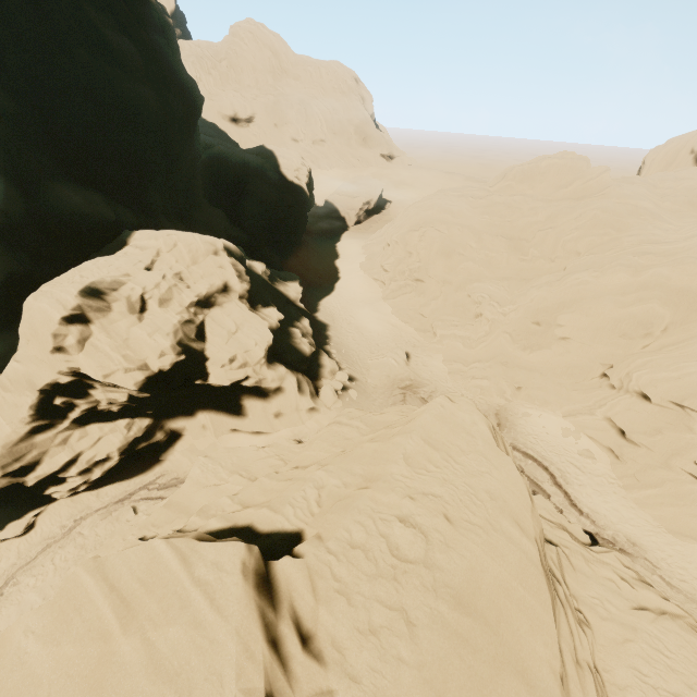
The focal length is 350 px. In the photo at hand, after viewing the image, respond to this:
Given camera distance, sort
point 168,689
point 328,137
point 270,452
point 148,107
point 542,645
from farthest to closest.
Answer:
point 328,137, point 148,107, point 270,452, point 542,645, point 168,689

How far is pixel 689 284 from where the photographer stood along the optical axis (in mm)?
21406

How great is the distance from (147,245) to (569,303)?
93.8 feet

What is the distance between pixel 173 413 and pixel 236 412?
393 centimetres

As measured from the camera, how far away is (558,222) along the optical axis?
97.0ft

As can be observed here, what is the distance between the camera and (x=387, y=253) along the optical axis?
38875 millimetres

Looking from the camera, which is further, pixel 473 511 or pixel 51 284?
pixel 51 284

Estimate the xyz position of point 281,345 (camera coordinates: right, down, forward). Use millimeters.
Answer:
(-4673, -190, 24312)

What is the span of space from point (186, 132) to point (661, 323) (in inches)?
1560

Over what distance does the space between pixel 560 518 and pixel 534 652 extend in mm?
9223

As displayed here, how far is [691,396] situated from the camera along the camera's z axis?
731 inches

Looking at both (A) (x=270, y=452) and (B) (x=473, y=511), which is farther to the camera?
(A) (x=270, y=452)

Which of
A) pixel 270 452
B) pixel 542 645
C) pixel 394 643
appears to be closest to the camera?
pixel 394 643

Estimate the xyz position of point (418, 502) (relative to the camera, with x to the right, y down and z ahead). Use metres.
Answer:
(1.64, 3.60, 8.15)

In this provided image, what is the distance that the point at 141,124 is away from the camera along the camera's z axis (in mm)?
27203

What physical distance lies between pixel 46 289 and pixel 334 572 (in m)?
18.5

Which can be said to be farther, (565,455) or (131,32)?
(131,32)

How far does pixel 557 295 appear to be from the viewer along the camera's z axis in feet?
84.8

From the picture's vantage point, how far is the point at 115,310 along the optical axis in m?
16.6

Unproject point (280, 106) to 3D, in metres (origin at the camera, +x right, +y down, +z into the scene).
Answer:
(-14.33, -51.02, 73.38)

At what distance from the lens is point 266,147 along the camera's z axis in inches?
1821

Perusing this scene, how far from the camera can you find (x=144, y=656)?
17.5 feet

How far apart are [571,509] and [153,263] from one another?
93.9 ft
